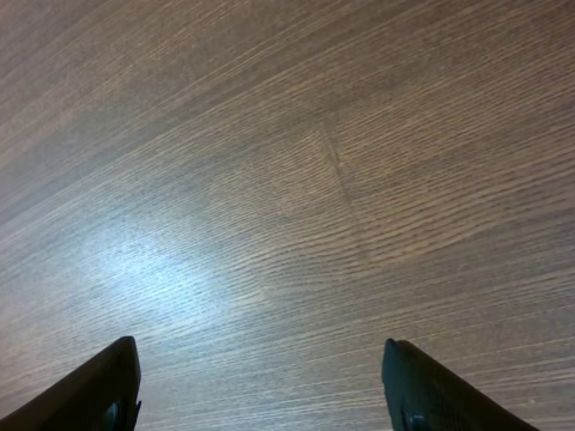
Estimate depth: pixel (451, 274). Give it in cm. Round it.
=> 23 cm
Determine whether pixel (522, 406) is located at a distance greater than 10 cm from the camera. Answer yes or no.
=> yes
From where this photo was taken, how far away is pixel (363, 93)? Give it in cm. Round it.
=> 25 cm
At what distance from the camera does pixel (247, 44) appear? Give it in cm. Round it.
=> 28 cm
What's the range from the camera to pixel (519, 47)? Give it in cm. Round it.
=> 22 cm
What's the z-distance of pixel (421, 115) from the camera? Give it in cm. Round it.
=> 24 cm
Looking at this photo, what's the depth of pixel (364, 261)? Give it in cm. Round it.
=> 25 cm
